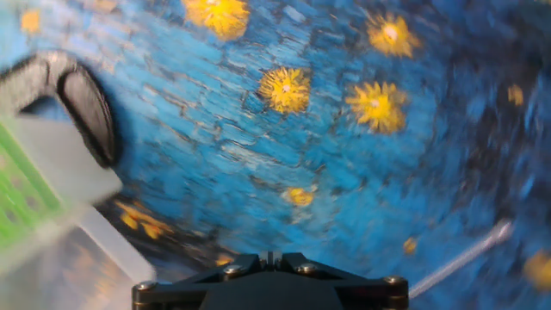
Range to the spot at pixel (516, 48)? Use a full sentence. Answer: The estimated depth of the spot at pixel (516, 48) from the camera is 0.398m.
Depth of the spot at pixel (461, 256) from the viewer? Use a full sentence. Answer: The distance between the lens and the spot at pixel (461, 256) is 0.405m.
Estimate, in the real 3D scene, the distance from the spot at pixel (516, 48) to the spot at pixel (279, 91). Use a full sentence. Answer: The real-world distance between the spot at pixel (516, 48) and the spot at pixel (279, 91) is approximately 0.246m.
Tell me how far it is between the spot at pixel (461, 256) and the spot at pixel (337, 65). Use a full sentence. Answer: distance from the spot at pixel (461, 256) to the spot at pixel (337, 65) is roughly 0.234m
